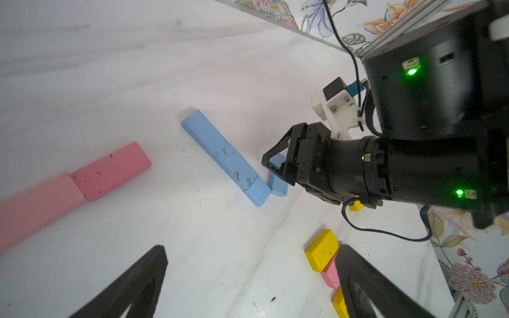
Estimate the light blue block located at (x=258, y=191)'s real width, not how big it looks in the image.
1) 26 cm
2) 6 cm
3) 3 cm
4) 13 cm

3

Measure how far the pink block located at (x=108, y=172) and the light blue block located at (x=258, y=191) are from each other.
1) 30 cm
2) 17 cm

2

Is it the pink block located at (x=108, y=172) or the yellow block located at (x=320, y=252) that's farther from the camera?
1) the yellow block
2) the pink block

1

